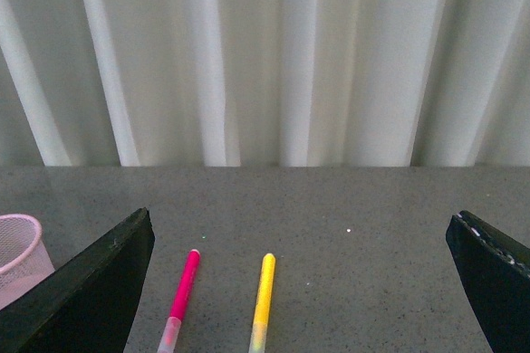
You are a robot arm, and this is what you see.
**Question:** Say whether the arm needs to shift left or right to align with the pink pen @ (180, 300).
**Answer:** left

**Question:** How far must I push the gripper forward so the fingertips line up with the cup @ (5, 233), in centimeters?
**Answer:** 19.4

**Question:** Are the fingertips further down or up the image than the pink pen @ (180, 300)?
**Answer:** Up.

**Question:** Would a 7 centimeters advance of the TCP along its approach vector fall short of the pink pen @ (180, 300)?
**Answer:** Yes.

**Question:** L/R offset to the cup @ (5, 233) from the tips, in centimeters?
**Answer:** left by 27.6

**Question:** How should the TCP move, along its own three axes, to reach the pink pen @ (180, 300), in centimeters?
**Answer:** left by 10.0, down by 27.9 and forward by 17.5

